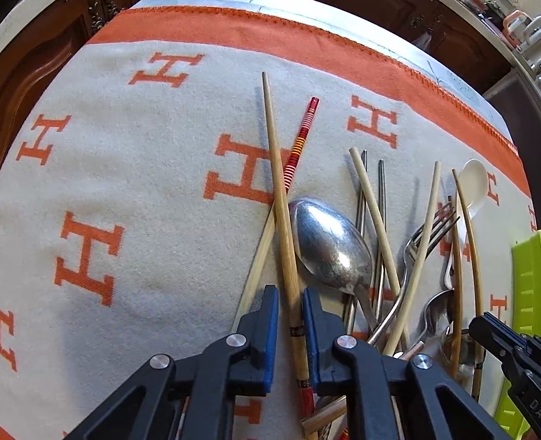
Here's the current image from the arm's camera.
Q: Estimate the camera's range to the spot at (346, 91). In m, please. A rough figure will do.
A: Approx. 0.18 meters.
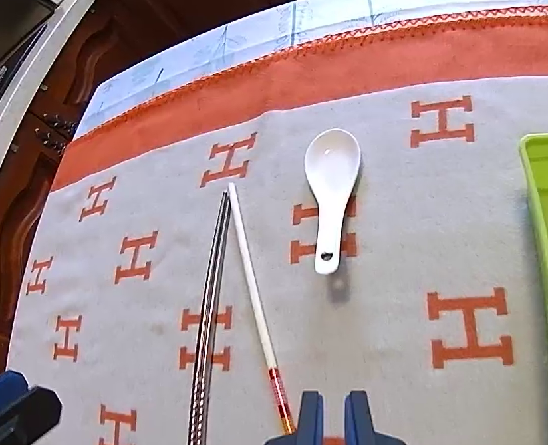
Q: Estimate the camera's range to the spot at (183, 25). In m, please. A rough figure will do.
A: Approx. 0.90 meters.
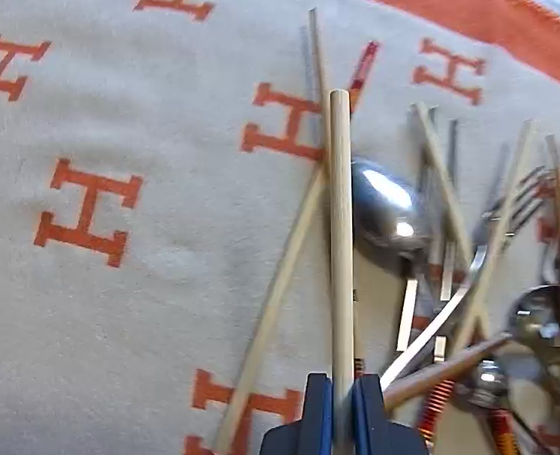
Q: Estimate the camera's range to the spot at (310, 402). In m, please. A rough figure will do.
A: Approx. 0.10 meters.
